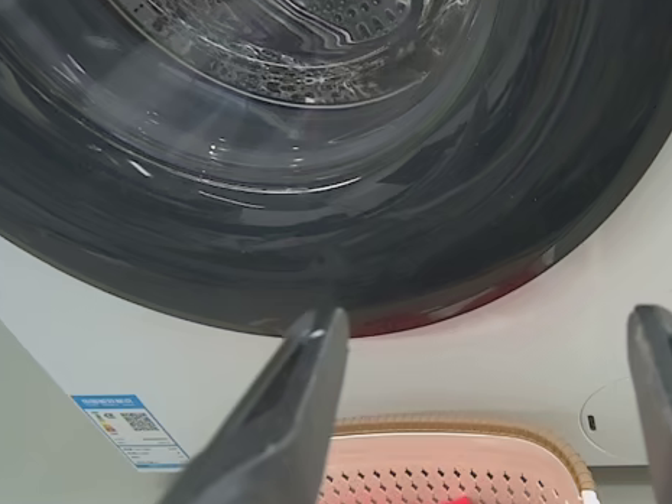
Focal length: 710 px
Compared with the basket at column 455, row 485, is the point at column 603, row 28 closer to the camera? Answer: yep
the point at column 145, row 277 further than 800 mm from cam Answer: nope
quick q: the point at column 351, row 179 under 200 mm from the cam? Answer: nope
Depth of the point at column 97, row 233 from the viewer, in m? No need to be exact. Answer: about 0.50 m
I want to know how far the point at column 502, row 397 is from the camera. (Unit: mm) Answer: about 506 mm
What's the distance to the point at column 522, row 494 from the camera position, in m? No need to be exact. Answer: about 0.47 m
